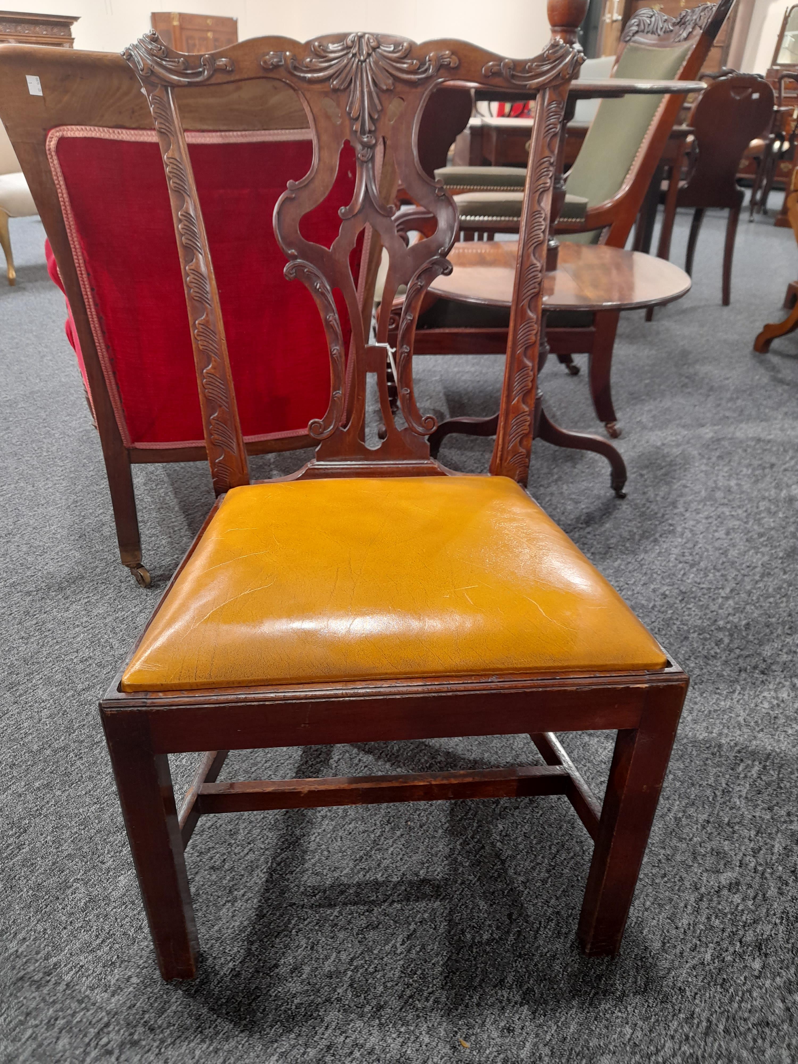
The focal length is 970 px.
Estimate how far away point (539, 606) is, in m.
0.932
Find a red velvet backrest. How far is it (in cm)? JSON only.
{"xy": [153, 277], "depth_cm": 151.3}
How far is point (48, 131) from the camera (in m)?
1.362
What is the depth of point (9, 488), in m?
2.009
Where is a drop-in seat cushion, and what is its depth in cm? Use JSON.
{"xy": [385, 592], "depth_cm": 94.2}
